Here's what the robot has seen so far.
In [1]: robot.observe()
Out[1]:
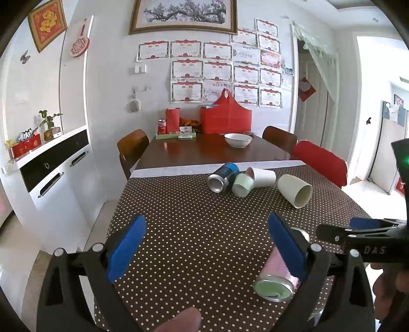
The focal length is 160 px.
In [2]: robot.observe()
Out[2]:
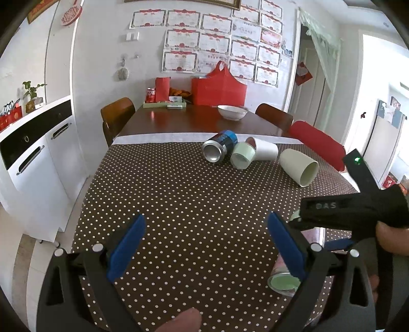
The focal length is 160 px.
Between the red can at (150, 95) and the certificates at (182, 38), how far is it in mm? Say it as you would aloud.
five hundred seventy-three millimetres
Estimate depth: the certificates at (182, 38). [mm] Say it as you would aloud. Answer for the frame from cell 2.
nine hundred thirty millimetres
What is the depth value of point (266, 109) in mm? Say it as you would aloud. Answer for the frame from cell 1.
one thousand four hundred forty-eight millimetres
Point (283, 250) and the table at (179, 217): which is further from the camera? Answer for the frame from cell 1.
the table at (179, 217)
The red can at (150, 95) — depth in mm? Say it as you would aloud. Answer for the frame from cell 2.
nine hundred ninety-one millimetres
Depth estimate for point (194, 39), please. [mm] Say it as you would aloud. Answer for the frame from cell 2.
nine hundred fifty-five millimetres
